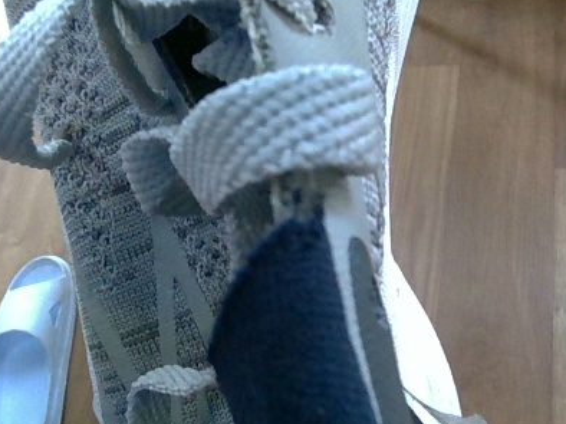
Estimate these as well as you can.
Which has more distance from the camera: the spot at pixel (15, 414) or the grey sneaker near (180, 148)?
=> spot at pixel (15, 414)
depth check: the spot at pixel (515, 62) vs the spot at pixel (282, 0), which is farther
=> spot at pixel (515, 62)
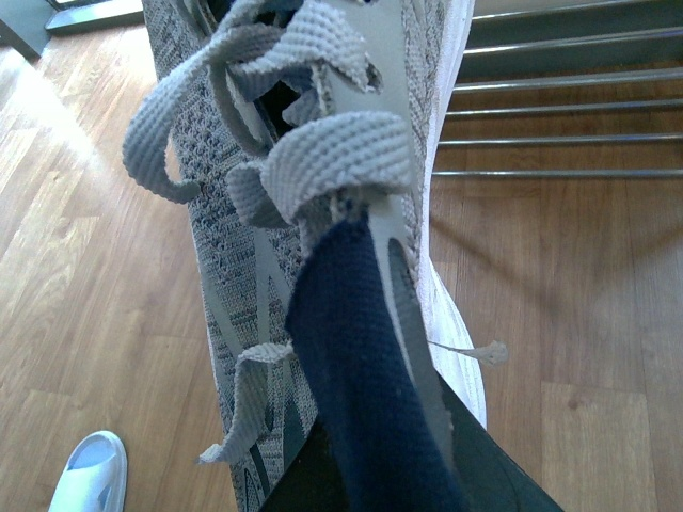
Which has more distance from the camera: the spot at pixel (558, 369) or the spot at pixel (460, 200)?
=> spot at pixel (460, 200)
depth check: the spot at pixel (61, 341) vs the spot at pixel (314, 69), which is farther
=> spot at pixel (61, 341)
